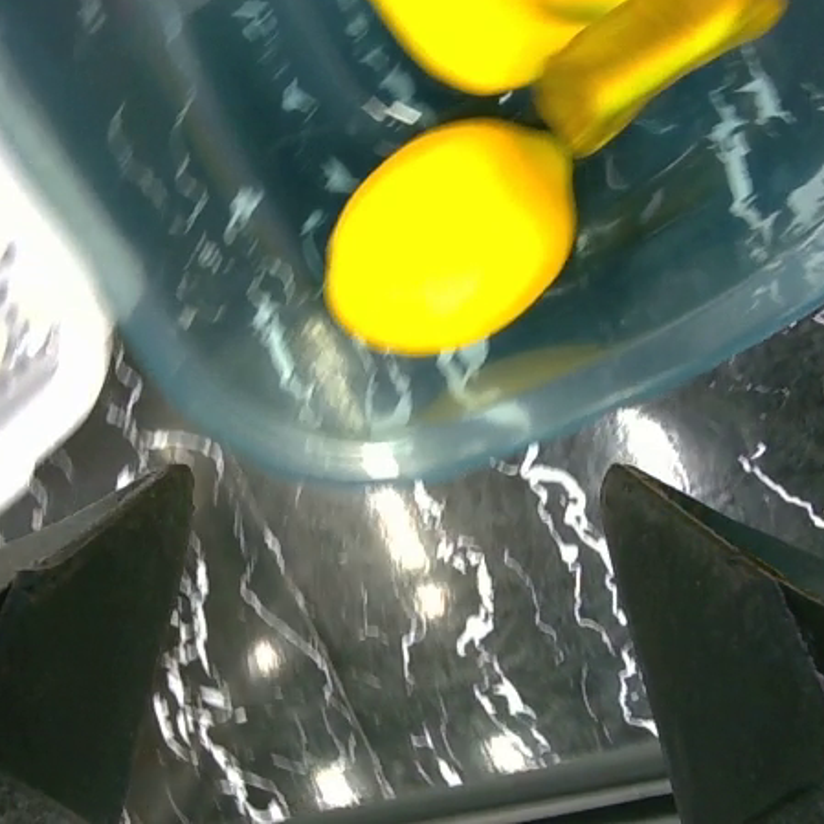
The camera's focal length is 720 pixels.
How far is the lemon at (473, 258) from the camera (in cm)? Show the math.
True span ≈ 6.5 cm
Edges: (381, 166), (525, 310)
Span in pixels = sqrt((525 - 381)^2 + (310 - 166)^2) = 204 px
Depth = focal length * true span / span in pixels = 720 * 6.5 / 204 = 22.9 cm
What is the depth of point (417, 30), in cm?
21.5
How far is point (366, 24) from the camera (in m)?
0.265
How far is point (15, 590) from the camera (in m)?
0.084
